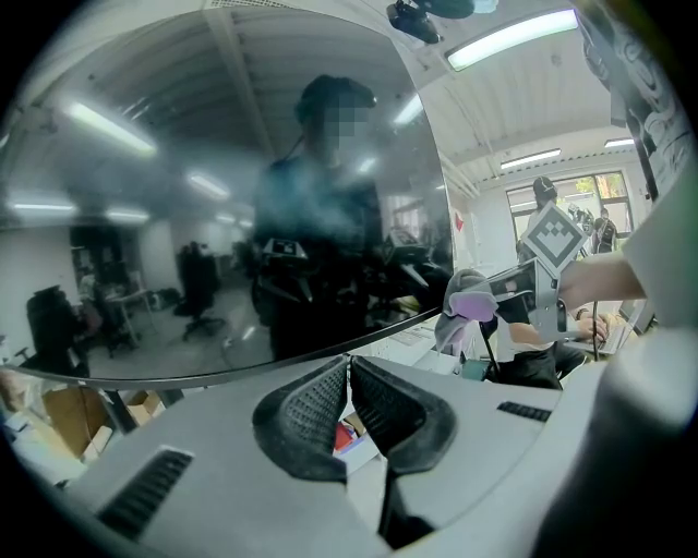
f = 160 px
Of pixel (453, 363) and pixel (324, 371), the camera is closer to pixel (324, 371).
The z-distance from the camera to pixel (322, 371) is 8.6 cm.
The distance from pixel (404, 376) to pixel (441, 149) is 346.1 cm.
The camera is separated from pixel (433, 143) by 25.2 cm.
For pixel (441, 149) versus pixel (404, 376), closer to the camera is pixel (404, 376).
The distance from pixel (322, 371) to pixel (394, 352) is 86.7 cm.
